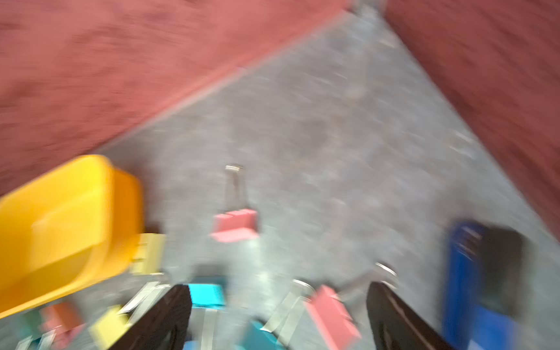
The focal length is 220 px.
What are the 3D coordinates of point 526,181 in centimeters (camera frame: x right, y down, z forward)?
(25.9, 0.6, 23.6)

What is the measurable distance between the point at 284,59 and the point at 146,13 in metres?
0.200

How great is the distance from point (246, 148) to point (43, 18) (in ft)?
0.901

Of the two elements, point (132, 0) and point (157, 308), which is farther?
point (132, 0)

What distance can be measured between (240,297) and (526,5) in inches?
15.31

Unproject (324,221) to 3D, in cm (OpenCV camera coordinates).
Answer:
(5.4, 5.3, 27.2)

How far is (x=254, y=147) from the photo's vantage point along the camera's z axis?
12.84 inches

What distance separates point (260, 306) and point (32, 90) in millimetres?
420

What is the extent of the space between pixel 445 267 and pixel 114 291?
1.404ft

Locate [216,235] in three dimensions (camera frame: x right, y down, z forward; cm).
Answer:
(-8.3, 7.3, 28.0)

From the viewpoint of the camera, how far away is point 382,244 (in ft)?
0.820

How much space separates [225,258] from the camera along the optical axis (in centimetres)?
28.9

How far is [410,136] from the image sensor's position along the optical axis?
0.277 m

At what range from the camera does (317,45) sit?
0.355 m

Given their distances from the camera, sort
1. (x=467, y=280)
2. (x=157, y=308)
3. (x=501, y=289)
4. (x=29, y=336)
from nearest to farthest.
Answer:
(x=157, y=308), (x=501, y=289), (x=467, y=280), (x=29, y=336)

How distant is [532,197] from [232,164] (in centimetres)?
34.6

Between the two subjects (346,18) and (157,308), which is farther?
(346,18)

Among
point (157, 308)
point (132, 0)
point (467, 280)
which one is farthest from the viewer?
point (132, 0)

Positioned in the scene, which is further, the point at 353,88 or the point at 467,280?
the point at 353,88

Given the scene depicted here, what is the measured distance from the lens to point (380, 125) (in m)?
0.290

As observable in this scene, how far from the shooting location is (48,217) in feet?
1.233

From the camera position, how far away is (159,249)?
1.026 feet

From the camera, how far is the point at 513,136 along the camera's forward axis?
9.51 inches
